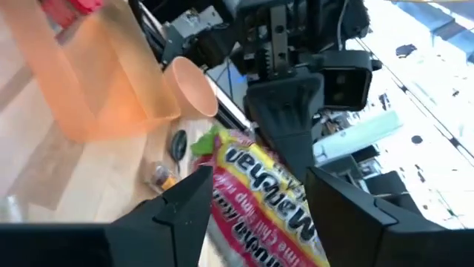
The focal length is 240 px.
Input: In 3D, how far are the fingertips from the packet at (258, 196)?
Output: 3.7 cm
